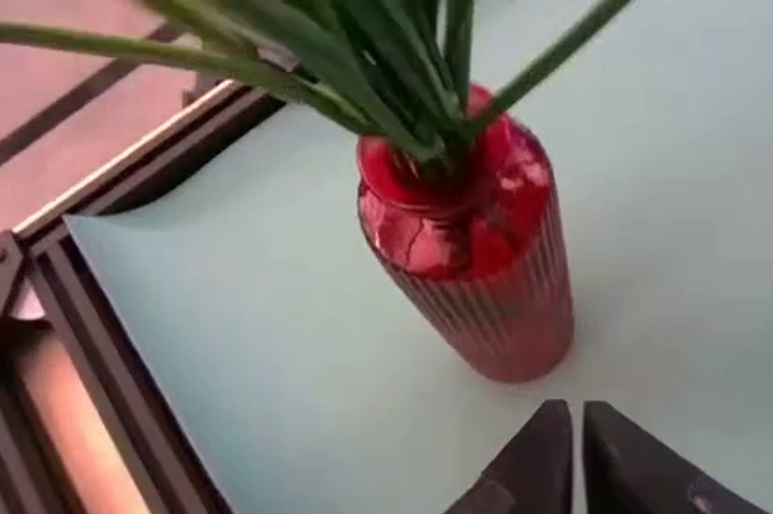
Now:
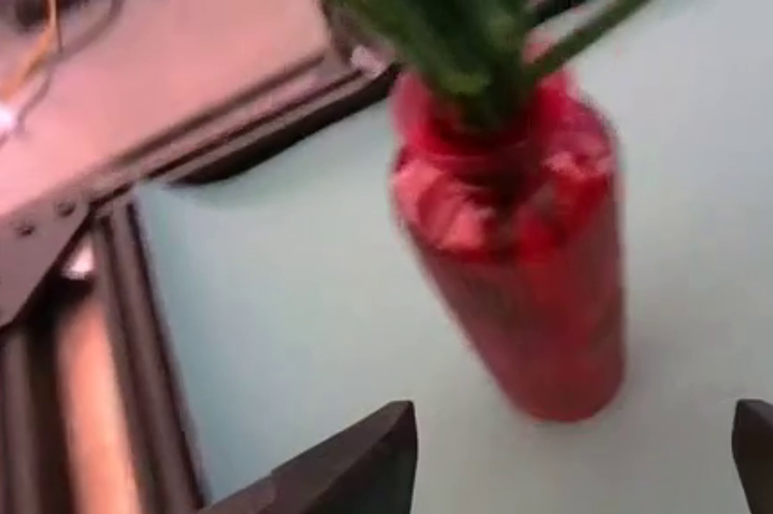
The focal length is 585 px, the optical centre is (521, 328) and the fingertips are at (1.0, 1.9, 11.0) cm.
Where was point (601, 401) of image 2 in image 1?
[555, 361]
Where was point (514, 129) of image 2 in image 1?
[465, 171]
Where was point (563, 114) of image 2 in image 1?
[506, 147]
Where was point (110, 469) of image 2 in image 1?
[120, 495]
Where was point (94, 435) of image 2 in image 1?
[92, 467]
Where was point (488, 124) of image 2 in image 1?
[444, 173]
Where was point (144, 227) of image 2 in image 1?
[85, 259]
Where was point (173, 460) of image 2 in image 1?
[182, 480]
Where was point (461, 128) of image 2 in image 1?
[419, 176]
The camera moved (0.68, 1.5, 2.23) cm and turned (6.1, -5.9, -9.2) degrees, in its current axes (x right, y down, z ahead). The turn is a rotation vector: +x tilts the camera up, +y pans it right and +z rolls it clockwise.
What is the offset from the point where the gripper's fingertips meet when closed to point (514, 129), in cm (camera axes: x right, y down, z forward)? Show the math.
Same point in image 1: (465, 171)
Lens distortion: small
Without the rotation = (465, 171) rotated by (-6.1, 5.9, 9.2) degrees = (546, 234)
Disparity in y = 234 − 129 = 105 px
Pixels from centre = 234 − 328 = -94 px
Depth = (focal length × move down − pixels from centre × move ahead) / disparity = (585 × 1.5 − (-94) × 2.23) / 105 = (877.5 − (-209.62)) / 105 = 1087.12 / 105 = 10.4 cm
Right of the camera = (x − centre x) × depth / focal length = (514 − 521) × 10.4 / 585 = -0.1 cm
Down from the camera = (y − centre y) × depth / focal length = (129 − 328) × 10.4 / 585 = -3.5 cm
Offset = (right, down, depth) − fingertips = (-0.1, -3.5, 10.4) − (1.0, 1.9, 11.0) = (-1.1, -5.4, -0.6) cm
Would the fingertips close on that exact spot? no
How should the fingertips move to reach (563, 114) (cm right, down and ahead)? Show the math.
Same point in image 1: (506, 147)
Lens distortion: small
Without the rotation = (506, 147) rotated by (-6.1, 5.9, 9.2) degrees = (589, 217)
Disparity in y = 217 − 114 = 103 px
Pixels from centre = 217 − 328 = -111 px
Depth = (focal length × move down − pixels from centre × move ahead) / disparity = (585 × 1.5 − (-111) × 2.23) / 103 = (877.5 − (-247.53)) / 103 = 1125.03 / 103 = 10.9 cm
Right of the camera = (x − centre x) × depth / focal length = (563 − 521) × 10.9 / 585 = 0.8 cm
Down from the camera = (y − centre y) × depth / focal length = (114 − 328) × 10.9 / 585 = -4.0 cm
Offset = (right, down, depth) − fingertips = (0.8, -4.0, 10.9) − (1.0, 1.9, 11.0) = (-0.2, -5.9, -0.1) cm
Would the fingertips close on that exact spot? no
